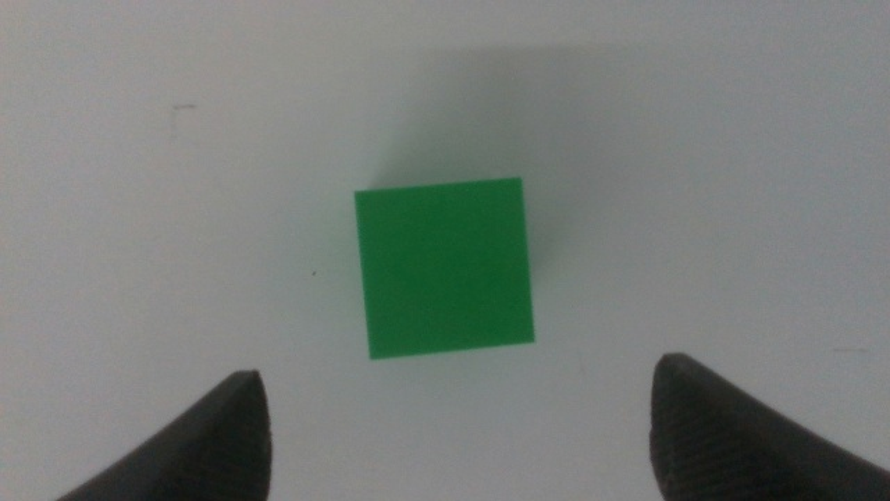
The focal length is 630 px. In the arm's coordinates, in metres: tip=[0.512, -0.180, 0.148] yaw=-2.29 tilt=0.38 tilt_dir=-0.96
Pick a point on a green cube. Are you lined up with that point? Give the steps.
Green cube: pixel (442, 230)
Going straight down, the gripper lands at: (445, 351)
Offset right in the image ≈ 0.001 m
Offset up in the image ≈ 0.034 m
Image right, in the arm's axes = (cos(yaw), sin(yaw)) = (cos(-2.29), sin(-2.29)) = (-0.659, -0.752)
Image up, in the arm's axes = (-sin(yaw), cos(yaw)) = (0.752, -0.659)
Move = offset right × image right + offset up × image up = 0.001 × (-0.659, -0.752) + 0.034 × (0.752, -0.659) = (0.025, -0.023) m
Target = tip + move = (0.512, -0.180) + (0.025, -0.023) = (0.537, -0.203) m
Distance to move = √(0.025² + (-0.023)²) = 0.034 m
Lined up (within 0.02 m)? 0.034 ≥ 0.02, so no
